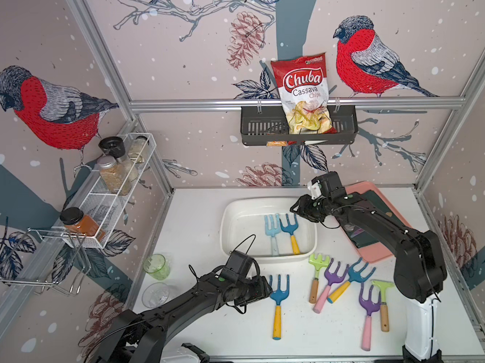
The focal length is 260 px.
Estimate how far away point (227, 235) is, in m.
1.053
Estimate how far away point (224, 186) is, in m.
1.274
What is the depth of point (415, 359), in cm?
64.7
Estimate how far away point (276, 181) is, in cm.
125.9
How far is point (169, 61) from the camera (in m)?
0.869
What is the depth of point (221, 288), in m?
0.614
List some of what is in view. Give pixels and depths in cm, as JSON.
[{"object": "teal rake yellow handle", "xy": [353, 276], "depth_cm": 94.2}, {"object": "wire cup holder", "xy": [45, 260], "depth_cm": 58.9}, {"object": "Chuba cassava chips bag", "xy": [303, 84], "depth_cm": 82.7}, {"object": "green rake wooden handle", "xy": [318, 262], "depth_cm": 97.7}, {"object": "silver lid spice jar", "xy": [114, 175], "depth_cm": 72.8}, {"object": "white wire spice rack", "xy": [91, 222], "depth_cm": 64.7}]
